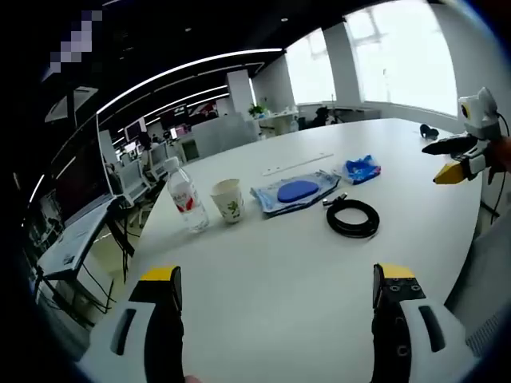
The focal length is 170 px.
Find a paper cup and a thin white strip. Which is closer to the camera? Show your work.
Paper cup: at (229, 200), depth ≈ 33.6 cm
Thin white strip: at (297, 163), depth ≈ 60.5 cm
Compare the depths: 33.6 < 60.5
Answer: paper cup
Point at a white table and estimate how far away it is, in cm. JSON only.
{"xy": [263, 259], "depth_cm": 26.8}
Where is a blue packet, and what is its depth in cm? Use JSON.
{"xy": [361, 167], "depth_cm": 45.0}
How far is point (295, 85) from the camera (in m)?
3.84
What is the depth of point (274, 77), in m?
4.47
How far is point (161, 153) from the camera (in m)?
2.28
